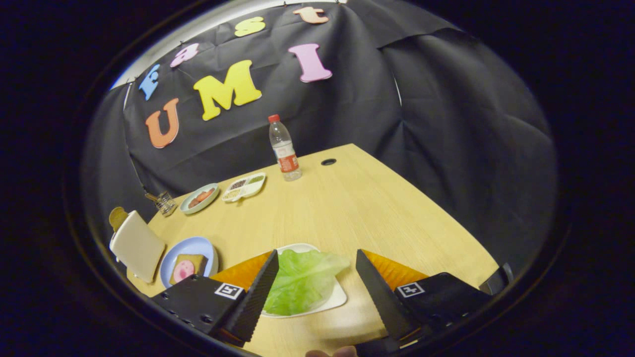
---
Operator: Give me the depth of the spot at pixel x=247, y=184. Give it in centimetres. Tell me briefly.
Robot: About 52.3 cm from the camera.
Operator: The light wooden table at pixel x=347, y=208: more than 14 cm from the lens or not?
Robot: Yes
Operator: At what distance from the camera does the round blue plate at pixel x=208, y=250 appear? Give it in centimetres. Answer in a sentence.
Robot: It's 23.5 cm away.
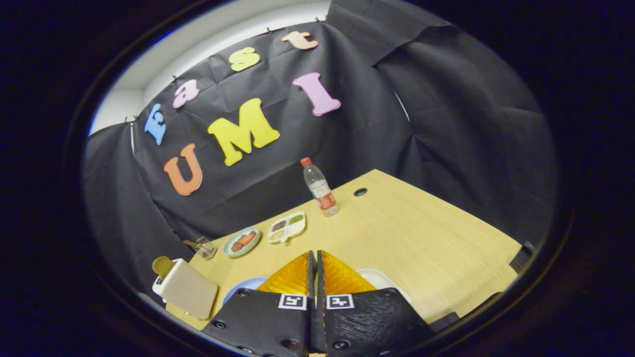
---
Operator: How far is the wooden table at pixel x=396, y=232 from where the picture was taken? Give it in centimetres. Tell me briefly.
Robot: 33.3 cm.
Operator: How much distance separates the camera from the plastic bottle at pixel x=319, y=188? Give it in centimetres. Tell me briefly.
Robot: Roughly 51.1 cm.
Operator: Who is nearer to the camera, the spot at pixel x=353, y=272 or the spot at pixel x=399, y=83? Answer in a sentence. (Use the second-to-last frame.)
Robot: The spot at pixel x=353, y=272 is closer to the camera.
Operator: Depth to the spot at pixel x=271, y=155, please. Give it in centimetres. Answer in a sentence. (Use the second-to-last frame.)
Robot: The spot at pixel x=271, y=155 sits about 80.2 cm away.
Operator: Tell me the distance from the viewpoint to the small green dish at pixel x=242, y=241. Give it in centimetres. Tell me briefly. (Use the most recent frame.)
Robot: About 57.4 cm from the camera.
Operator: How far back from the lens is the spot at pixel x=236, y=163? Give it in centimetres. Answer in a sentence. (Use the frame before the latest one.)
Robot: I'd say 77.5 cm.
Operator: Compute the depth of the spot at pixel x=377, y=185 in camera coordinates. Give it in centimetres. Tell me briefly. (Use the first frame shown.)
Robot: About 35.9 cm from the camera.
